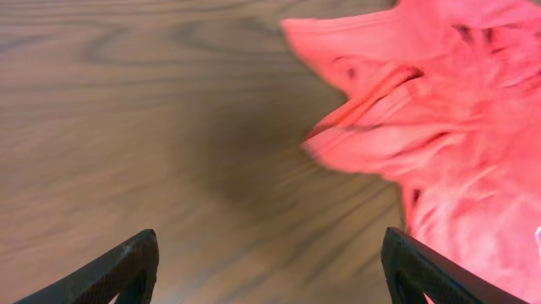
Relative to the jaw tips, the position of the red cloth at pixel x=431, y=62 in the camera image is higher.
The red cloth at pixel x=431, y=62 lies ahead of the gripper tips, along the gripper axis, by 25.2 cm.
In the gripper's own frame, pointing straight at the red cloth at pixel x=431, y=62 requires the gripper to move up.
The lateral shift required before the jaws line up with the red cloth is 18.4 cm to the right.
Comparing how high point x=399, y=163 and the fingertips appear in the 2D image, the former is higher.
